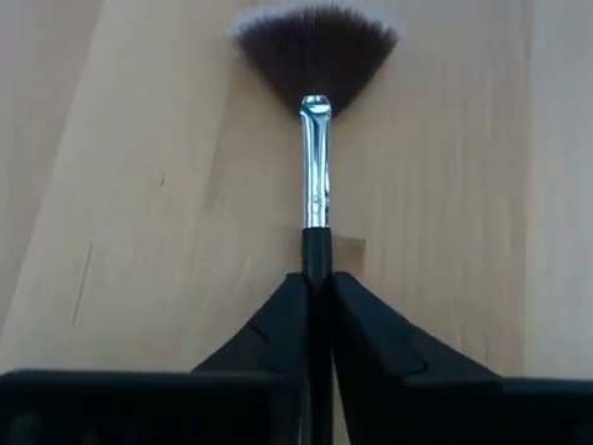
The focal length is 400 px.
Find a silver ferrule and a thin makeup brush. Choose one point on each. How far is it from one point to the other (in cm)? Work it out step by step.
Silver ferrule: pixel (315, 105), depth ~ 9.4 cm
Thin makeup brush: pixel (315, 47), depth ~ 9.8 cm
Difference in the image plane ~ 1.6 cm
Depth difference = 9.8 - 9.4 = 0.4 cm
Distance = sqrt(difference in the image plane**2 + depth difference**2) = sqrt(1.6**2 + 0.4**2) = 1.6 cm
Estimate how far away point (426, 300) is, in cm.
8.7
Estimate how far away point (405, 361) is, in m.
0.064
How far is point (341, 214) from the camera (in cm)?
9.0
